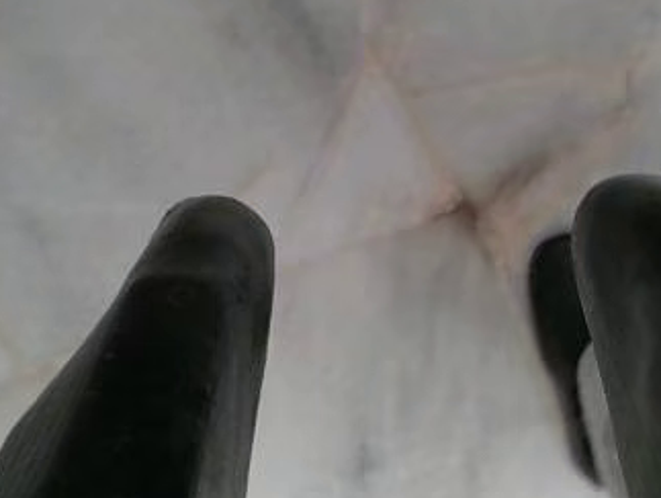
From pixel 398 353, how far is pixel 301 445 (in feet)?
0.35

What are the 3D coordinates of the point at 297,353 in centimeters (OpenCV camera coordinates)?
(-2.5, 8.2, 66.8)

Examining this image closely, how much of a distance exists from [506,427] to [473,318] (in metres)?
0.09

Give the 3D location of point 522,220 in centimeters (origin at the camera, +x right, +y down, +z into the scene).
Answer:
(15.0, -2.3, 63.9)

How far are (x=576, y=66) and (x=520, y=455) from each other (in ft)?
1.00

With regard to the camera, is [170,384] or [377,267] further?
[377,267]

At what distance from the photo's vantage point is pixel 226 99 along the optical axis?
66.1 centimetres

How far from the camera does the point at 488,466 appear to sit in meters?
0.66

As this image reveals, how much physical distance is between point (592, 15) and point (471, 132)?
13.1 centimetres

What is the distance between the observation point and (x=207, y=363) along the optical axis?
6.9 cm

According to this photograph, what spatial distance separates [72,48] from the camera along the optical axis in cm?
67.3

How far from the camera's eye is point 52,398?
0.07 metres

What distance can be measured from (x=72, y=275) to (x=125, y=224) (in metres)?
0.06

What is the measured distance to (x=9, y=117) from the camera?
0.68 m

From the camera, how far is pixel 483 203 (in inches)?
25.28

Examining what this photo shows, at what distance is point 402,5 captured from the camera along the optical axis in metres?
0.64

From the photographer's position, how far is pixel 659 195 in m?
0.10

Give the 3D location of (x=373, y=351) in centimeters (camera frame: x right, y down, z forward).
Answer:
(3.4, 7.9, 66.0)

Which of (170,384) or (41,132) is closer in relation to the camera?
(170,384)

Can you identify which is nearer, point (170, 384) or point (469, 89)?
point (170, 384)

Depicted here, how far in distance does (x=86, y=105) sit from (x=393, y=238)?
0.885 ft
